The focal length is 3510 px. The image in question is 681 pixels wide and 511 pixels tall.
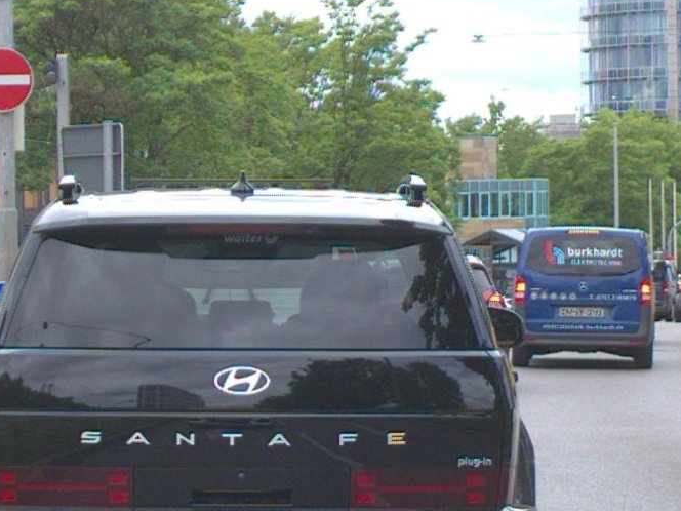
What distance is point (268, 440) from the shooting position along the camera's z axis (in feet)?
32.9

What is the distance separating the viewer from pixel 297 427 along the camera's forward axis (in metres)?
9.75

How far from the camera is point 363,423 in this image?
32.8 ft

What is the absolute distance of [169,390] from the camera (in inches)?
391

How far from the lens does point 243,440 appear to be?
32.6ft

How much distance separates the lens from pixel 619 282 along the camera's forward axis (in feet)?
150

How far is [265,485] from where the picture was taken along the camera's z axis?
32.8 ft
